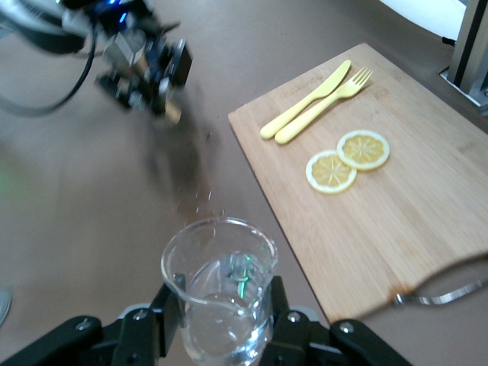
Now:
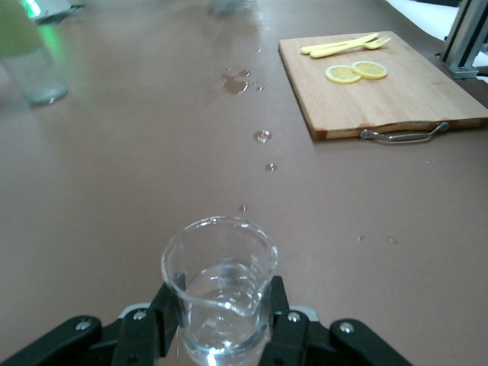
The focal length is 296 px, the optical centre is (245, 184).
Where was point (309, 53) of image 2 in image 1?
[273, 137]
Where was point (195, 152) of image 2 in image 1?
out of view
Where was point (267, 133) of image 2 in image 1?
hidden
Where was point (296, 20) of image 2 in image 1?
[236, 55]
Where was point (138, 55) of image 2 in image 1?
[73, 194]
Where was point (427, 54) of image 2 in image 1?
[425, 73]
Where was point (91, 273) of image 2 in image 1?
out of view
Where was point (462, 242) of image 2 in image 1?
out of view
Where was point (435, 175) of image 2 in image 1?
out of view
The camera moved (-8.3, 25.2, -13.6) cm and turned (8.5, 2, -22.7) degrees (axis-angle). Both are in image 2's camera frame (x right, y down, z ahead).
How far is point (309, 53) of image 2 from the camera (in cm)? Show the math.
Same point in image 1: (273, 137)
Lens distortion: small
Without the rotation = (273, 137) rotated by (-8.5, -2, 22.7) degrees = (270, 192)
Parallax in y = 192 - 53 = 139 px
Pixels from centre = 192 - 184 = 8 px
Depth = (focal length × move down - pixels from centre × move ahead) / parallax = (296 × 25.2 - 8 × (-13.6)) / 139 = (7459.2 - (-108.8)) / 139 = 7568 / 139 = 54.4 cm
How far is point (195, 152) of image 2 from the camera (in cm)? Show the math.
Same point in image 1: out of view, so can't triangulate
Depth by eye ≈ 39.3 cm
